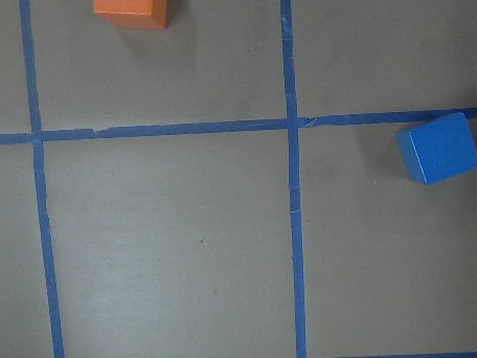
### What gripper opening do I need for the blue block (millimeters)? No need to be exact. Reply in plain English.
Close to 61 mm.

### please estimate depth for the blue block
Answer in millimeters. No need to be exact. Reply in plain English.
Its depth is about 411 mm.

